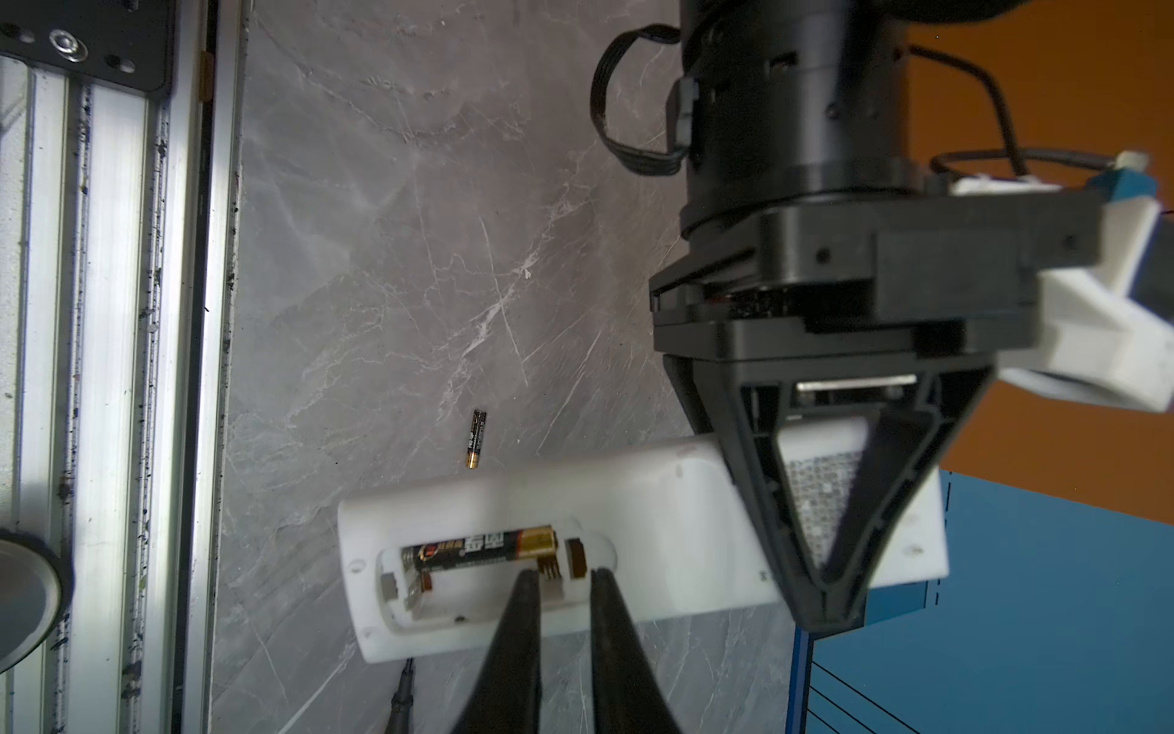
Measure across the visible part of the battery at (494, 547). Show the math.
Physical size: about 4.6 cm
Opposite edges: (403, 559), (557, 539)
Size in pixels = sqrt((557 - 403)^2 + (559 - 539)^2) = 155 px
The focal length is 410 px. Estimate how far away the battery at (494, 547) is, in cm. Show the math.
Depth = focal length * physical size / size in pixels = 410 * 4.6 / 155 = 12.2 cm
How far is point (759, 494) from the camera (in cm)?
10.6
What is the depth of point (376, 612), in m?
0.117
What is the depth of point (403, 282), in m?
0.304
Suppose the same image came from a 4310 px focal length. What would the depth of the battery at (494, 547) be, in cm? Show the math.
Depth = focal length * physical size / size in pixels = 4310 * 4.6 / 155 = 127.9 cm
